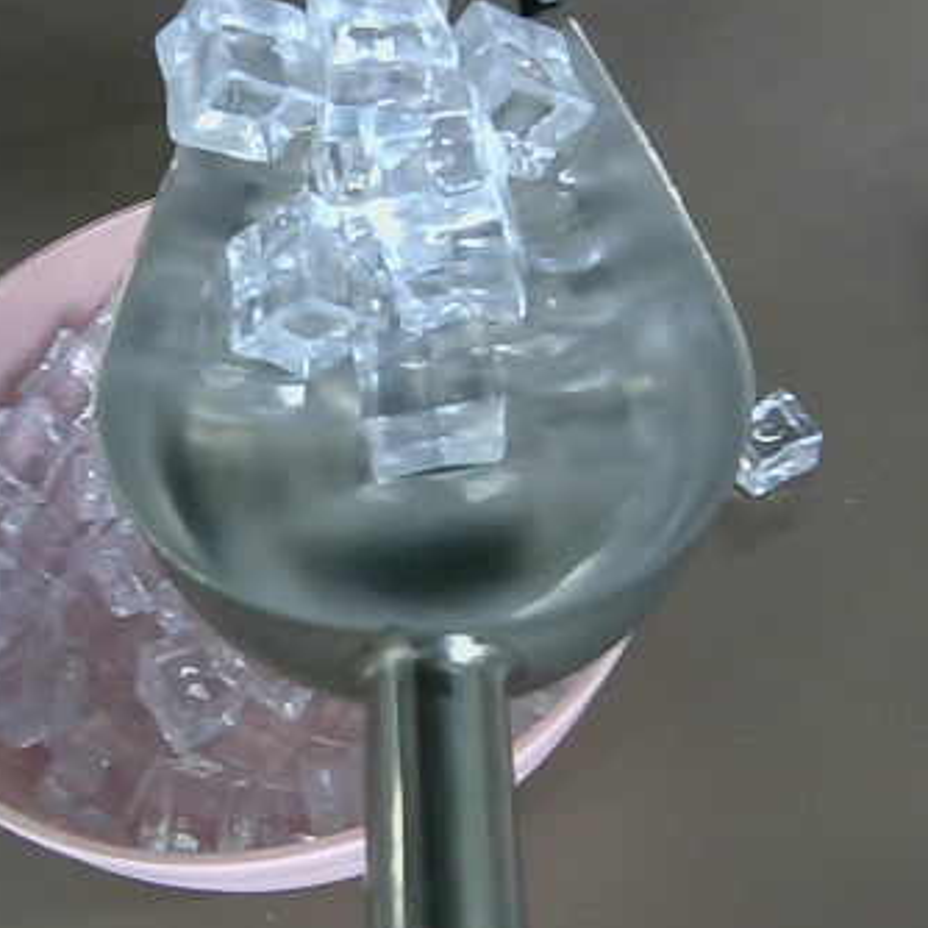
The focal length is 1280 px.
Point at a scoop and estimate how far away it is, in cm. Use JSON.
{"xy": [429, 595], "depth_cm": 16.0}
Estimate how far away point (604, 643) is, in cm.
16.6
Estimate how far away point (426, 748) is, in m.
0.143
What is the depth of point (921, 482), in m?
0.390
